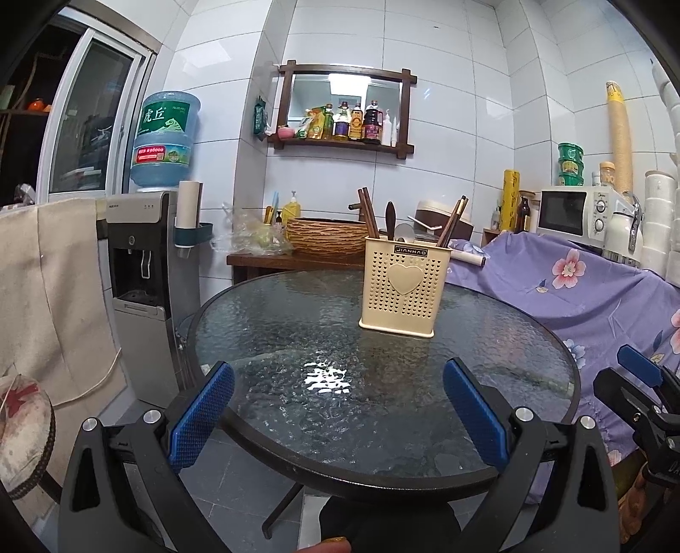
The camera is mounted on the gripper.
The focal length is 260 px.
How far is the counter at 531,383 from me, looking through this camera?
288 mm
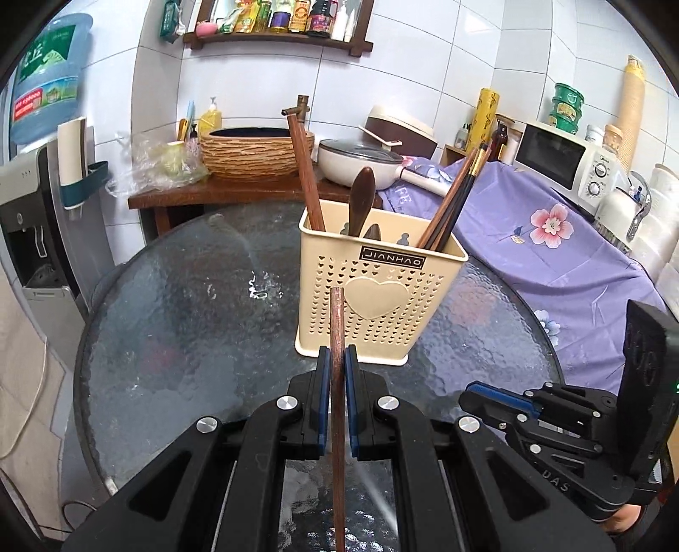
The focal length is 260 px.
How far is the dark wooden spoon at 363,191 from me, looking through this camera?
146 mm
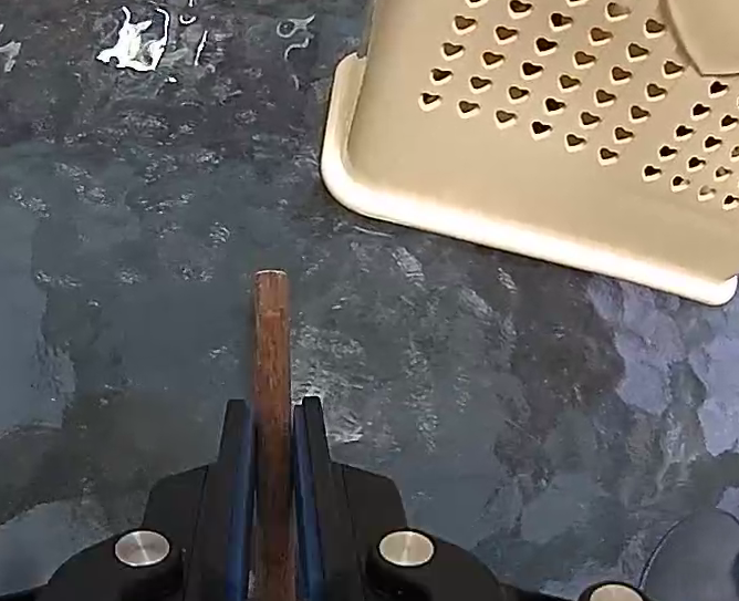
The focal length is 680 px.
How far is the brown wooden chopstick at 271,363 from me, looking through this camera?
133 mm
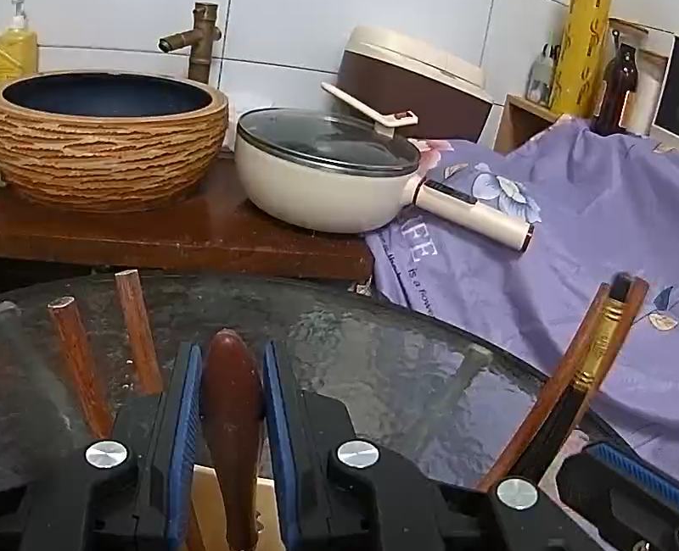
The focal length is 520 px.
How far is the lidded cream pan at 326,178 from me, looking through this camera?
676 mm
